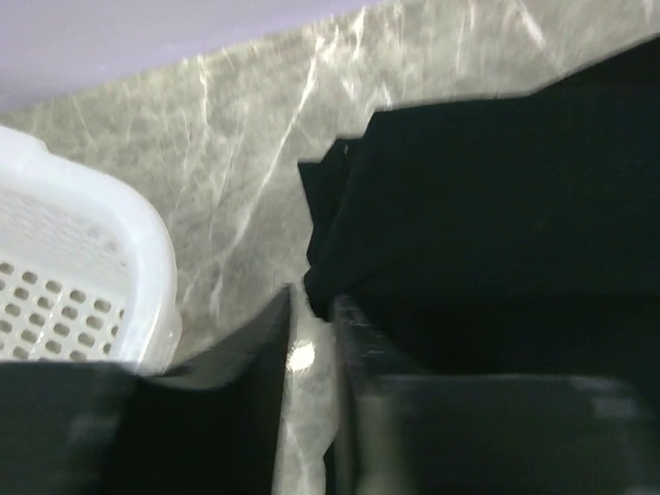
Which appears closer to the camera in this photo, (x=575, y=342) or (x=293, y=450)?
(x=575, y=342)

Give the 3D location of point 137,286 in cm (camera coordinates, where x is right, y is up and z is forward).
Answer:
(-5.3, -1.0, 11.2)

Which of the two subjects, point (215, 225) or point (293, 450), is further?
point (215, 225)

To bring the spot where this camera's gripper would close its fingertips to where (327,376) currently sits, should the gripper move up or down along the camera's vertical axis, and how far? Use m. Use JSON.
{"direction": "down", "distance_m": 0.046}

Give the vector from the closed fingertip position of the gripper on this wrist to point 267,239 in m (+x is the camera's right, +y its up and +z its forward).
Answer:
(-0.028, 0.023, 0.073)

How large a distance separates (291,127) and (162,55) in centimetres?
10.0

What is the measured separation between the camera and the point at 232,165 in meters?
0.234

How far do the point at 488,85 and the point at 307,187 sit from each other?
4.79 inches

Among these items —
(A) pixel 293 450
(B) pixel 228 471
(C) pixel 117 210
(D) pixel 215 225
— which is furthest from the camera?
(D) pixel 215 225

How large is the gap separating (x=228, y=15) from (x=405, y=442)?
28.8 cm

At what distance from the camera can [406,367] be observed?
0.080 metres

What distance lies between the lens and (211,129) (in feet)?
0.789

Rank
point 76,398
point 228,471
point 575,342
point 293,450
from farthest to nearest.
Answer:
point 293,450
point 575,342
point 228,471
point 76,398

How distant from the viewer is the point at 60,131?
9.78 inches

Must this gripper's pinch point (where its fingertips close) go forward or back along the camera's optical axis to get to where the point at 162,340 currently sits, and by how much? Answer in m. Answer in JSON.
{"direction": "back", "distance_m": 0.035}

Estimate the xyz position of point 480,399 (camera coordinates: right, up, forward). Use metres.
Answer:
(0.012, -0.012, 0.032)

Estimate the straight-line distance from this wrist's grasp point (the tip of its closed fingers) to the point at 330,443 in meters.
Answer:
0.091

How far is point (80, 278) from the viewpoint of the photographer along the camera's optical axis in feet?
0.708

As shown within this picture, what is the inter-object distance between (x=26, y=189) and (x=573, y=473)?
5.95 inches

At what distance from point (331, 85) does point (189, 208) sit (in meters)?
0.111

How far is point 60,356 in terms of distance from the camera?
0.211 m

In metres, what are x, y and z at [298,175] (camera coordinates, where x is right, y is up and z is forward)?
(-0.017, 0.042, 0.229)

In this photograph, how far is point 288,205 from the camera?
22.6cm

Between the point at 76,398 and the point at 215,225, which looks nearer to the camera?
the point at 76,398

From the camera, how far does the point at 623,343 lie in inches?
6.74

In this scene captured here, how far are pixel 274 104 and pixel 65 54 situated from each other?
13.7 centimetres

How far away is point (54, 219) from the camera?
145mm
